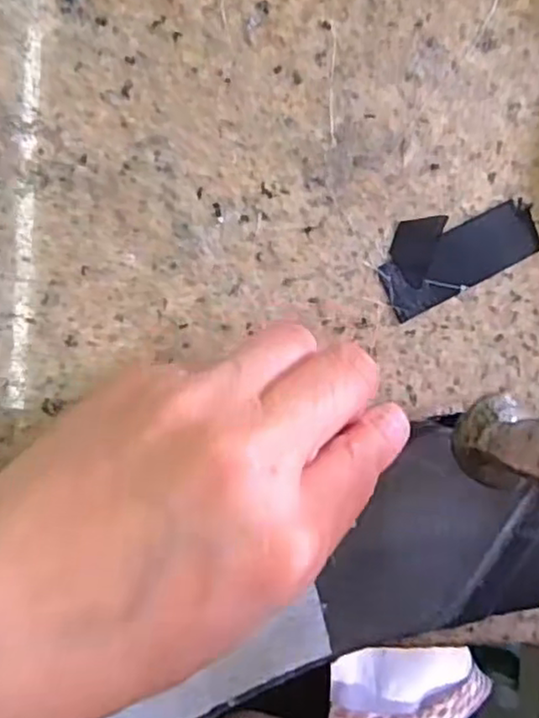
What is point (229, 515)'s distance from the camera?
0.14m

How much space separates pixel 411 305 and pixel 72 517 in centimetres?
12.5

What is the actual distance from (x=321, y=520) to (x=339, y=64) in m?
0.14

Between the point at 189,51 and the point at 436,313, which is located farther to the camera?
the point at 436,313

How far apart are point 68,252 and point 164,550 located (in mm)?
103

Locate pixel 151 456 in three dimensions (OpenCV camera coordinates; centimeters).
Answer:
(-2.5, 2.0, 14.5)

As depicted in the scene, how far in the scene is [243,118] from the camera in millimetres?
202

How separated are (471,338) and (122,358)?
4.54 inches

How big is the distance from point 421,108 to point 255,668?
0.18 meters

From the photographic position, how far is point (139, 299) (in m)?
0.21

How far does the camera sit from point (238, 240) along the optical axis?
20.8cm

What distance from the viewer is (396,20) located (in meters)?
0.20

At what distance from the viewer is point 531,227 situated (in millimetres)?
220

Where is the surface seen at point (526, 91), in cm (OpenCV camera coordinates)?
(8.7, -9.0, 21.3)

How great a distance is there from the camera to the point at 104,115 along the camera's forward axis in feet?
0.64

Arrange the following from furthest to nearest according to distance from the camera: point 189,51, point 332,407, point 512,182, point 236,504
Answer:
point 512,182, point 189,51, point 332,407, point 236,504

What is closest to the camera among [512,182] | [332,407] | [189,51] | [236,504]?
[236,504]

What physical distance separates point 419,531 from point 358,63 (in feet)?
0.50

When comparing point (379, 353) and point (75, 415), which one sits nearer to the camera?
point (75, 415)

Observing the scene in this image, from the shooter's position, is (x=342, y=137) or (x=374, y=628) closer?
(x=342, y=137)

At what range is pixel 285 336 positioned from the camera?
0.590 ft

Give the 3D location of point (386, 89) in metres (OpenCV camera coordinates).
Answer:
(0.038, -0.088, 0.207)

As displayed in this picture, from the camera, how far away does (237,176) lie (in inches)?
8.05
